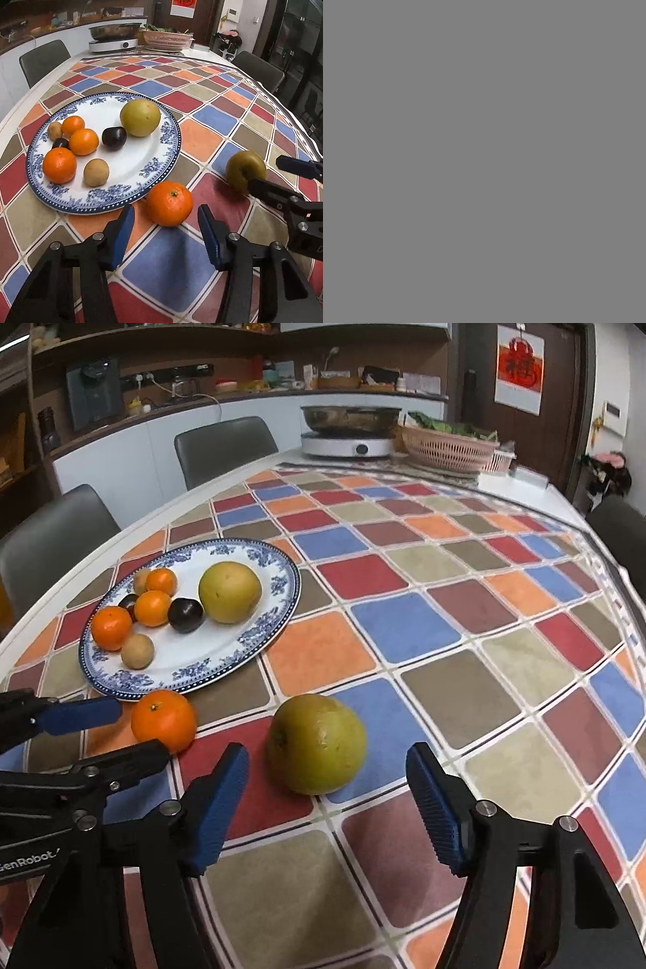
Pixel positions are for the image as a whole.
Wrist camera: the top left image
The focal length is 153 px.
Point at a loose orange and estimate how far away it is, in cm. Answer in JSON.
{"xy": [170, 203], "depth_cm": 11.6}
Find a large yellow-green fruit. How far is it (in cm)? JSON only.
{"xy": [140, 117], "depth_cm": 16.3}
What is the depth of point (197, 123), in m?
0.231
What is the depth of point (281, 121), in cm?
31.0
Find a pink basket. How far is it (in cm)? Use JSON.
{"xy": [167, 38], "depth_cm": 47.1}
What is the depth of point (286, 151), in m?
0.235
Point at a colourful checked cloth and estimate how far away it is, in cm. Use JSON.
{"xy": [208, 119], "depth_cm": 24.2}
